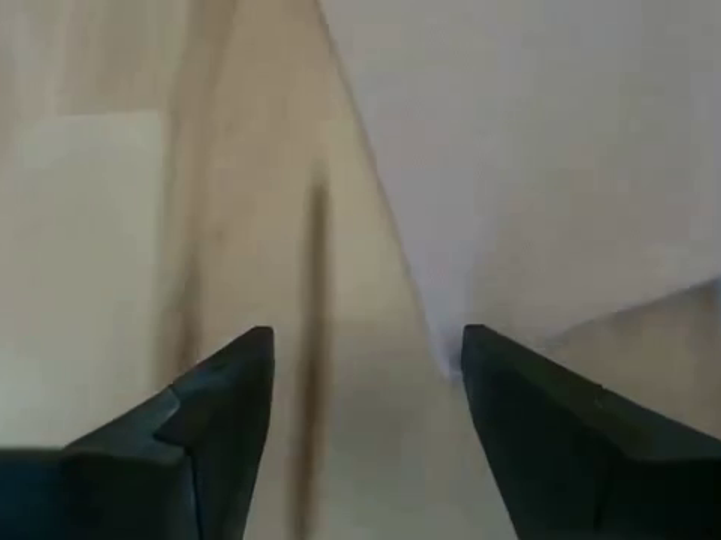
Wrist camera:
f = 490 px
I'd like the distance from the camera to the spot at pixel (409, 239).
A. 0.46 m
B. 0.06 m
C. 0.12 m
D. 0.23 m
C. 0.12 m
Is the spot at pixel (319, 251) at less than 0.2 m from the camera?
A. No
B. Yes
B. Yes
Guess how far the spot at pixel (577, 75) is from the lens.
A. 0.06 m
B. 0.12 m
B. 0.12 m
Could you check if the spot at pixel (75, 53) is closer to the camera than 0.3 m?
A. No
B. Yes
B. Yes
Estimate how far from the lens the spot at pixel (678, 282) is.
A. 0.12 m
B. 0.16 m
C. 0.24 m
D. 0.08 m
A. 0.12 m
